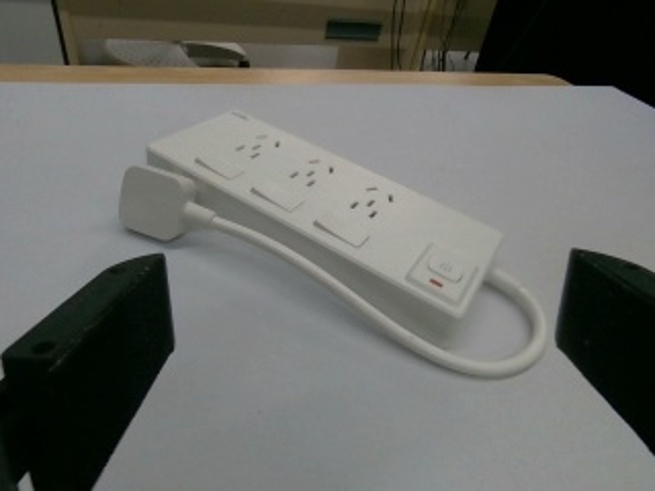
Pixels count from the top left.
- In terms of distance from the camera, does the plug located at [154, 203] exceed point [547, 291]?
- No
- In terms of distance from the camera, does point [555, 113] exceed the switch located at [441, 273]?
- Yes
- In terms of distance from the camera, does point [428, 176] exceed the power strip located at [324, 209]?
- Yes
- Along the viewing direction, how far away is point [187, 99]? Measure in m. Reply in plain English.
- The distance between the lens and point [187, 99] is 0.388 m.
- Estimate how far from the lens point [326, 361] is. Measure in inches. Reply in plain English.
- Relative to the camera, point [326, 361] sits at a depth of 8.1 in.
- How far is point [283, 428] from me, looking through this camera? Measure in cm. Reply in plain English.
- In this image, the depth of point [283, 428] is roughly 17.8 cm.
